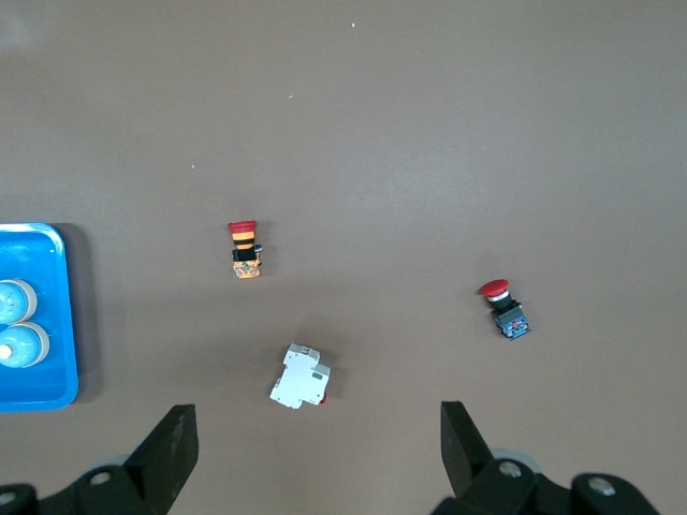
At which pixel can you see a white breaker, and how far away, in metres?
(300, 379), 0.564 metres

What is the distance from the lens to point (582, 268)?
0.579 metres

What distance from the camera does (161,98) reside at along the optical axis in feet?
1.874

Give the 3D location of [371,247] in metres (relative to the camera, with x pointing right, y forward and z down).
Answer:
(0.036, 0.583, -0.017)

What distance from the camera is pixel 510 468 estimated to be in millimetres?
103

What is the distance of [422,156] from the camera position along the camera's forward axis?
57.1 centimetres

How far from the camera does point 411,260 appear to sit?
0.583 metres

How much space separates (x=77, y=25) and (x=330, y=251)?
46.6 cm

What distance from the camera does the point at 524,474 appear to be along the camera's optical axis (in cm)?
10.2

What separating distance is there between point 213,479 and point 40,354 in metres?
0.306

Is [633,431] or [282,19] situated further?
[633,431]

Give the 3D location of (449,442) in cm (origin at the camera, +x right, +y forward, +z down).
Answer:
(3.4, 13.8, 6.1)

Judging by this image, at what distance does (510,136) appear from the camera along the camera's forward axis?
0.566 m

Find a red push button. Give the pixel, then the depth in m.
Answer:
(503, 308), 0.561 m

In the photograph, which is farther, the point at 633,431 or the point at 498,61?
the point at 633,431

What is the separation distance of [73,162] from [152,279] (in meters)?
0.198

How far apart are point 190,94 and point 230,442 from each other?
1.647 ft

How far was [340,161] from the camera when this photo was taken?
574 mm
